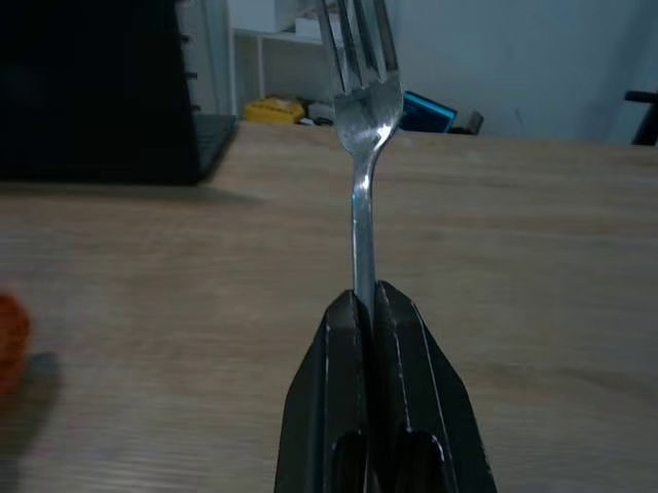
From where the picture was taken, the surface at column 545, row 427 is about 227 mm away.
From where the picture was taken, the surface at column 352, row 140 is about 130 mm away.
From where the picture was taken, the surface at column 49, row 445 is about 208 mm away.
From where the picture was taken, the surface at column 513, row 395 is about 242 mm away.
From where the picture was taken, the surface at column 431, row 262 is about 344 mm away.
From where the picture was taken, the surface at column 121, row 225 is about 369 mm away.
